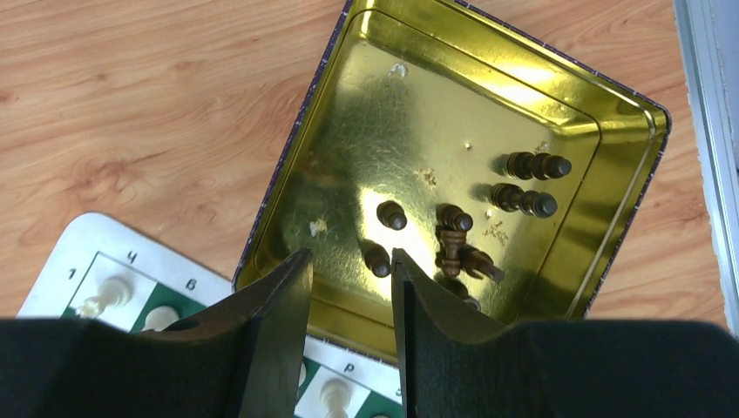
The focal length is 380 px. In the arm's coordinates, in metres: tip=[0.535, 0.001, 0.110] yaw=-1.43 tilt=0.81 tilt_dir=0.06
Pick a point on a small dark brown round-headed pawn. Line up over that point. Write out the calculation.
Small dark brown round-headed pawn: at (391, 213)
Going straight down, the gripper lands at: (346, 232)
Offset right in the image ≈ 0.027 m
Offset up in the image ≈ 0.011 m
Image right, in the arm's axes = (cos(yaw), sin(yaw)) = (cos(-1.43), sin(-1.43)) = (0.140, -0.990)
Image up, in the arm's axes = (-sin(yaw), cos(yaw)) = (0.990, 0.140)
Move = offset right * image right + offset up * image up = 0.027 * (0.140, -0.990) + 0.011 * (0.990, 0.140) = (0.015, -0.025) m
New position = tip + move = (0.535, 0.001) + (0.015, -0.025) = (0.550, -0.024) m
Length of the move = sqrt(0.015^2 + (-0.025)^2) = 0.029 m
Lined up before moving (within 0.02 m)? 0.029 >= 0.02, so no
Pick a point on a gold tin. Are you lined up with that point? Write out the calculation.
Gold tin: at (442, 93)
Going straight down, the gripper lands at: (346, 232)
Offset right in the image ≈ 0.057 m
Offset up in the image ≈ 0.083 m
Image right, in the arm's axes = (cos(yaw), sin(yaw)) = (cos(-1.43), sin(-1.43)) = (0.140, -0.990)
Image up, in the arm's axes = (-sin(yaw), cos(yaw)) = (0.990, 0.140)
Move = offset right * image right + offset up * image up = 0.057 * (0.140, -0.990) + 0.083 * (0.990, 0.140) = (0.090, -0.045) m
New position = tip + move = (0.535, 0.001) + (0.090, -0.045) = (0.625, -0.044) m
Length of the move = sqrt(0.090^2 + (-0.045)^2) = 0.101 m
Lined up (within 0.02 m)? 0.101 >= 0.02, so no
